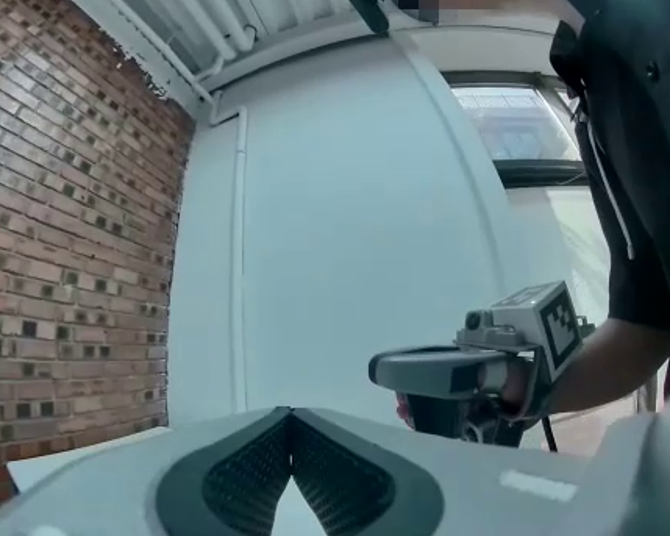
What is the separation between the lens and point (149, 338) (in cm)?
75.9

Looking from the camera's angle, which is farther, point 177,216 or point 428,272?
point 177,216

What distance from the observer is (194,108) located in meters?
1.286

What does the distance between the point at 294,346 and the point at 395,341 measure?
32.7 cm

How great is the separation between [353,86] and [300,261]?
95.2cm

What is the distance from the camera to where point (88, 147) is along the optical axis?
56.2 cm

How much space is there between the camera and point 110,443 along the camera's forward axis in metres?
0.422

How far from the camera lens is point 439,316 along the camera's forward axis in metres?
0.696

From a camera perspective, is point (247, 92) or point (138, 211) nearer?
point (138, 211)

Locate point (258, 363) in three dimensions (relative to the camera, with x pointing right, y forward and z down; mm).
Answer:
(-262, 751, 335)

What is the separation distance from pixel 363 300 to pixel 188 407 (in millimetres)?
824

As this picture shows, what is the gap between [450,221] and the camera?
0.777 m

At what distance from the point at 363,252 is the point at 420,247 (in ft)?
0.615

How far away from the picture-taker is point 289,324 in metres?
0.776

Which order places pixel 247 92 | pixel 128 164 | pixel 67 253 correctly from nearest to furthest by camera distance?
pixel 67 253 < pixel 128 164 < pixel 247 92

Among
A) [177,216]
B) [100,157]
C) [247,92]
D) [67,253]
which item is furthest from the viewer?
[247,92]

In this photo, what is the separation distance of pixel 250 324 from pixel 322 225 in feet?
1.466

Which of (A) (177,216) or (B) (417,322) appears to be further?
(A) (177,216)

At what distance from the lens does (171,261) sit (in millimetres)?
962

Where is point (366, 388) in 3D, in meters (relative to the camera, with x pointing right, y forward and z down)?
(0.105, 0.670, 0.362)

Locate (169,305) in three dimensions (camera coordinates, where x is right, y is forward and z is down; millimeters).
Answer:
(-757, 905, 162)

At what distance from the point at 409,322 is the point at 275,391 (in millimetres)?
493

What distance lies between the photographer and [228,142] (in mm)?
1134
